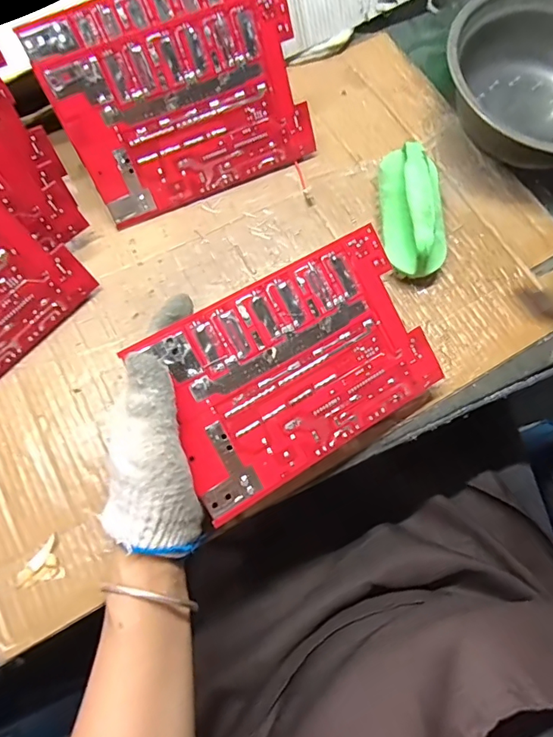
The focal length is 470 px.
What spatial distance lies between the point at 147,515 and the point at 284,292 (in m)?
0.166

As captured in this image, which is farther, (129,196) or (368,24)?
(368,24)

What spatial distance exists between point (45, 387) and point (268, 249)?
21.6 cm

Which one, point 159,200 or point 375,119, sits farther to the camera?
point 375,119

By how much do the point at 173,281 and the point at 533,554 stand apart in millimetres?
430

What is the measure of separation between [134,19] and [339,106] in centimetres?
19.9

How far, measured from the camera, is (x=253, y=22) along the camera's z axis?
365mm

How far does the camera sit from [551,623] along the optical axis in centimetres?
22.9

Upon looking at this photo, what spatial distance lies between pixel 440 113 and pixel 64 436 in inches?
17.90

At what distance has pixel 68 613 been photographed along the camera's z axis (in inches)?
12.56

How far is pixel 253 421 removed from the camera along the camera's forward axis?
313 mm

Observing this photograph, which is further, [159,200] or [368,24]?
[368,24]

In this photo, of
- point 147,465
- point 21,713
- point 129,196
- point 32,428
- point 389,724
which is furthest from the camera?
point 21,713

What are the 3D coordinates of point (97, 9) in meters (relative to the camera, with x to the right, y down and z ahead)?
(-0.141, -0.282, 0.363)

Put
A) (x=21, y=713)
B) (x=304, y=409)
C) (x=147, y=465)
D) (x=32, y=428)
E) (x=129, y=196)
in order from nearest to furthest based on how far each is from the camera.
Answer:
(x=147, y=465) → (x=304, y=409) → (x=32, y=428) → (x=129, y=196) → (x=21, y=713)

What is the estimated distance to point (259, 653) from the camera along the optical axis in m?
0.418

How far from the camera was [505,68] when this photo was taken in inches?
18.66

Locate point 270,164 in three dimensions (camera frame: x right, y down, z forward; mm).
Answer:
(-5, -189, 428)

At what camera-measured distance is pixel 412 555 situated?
42.9 cm

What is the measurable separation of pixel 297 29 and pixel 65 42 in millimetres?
220

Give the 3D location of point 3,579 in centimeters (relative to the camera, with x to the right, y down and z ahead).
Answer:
(-18.7, 14.4, 32.3)

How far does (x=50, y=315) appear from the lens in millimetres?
374

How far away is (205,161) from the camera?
1.338 feet
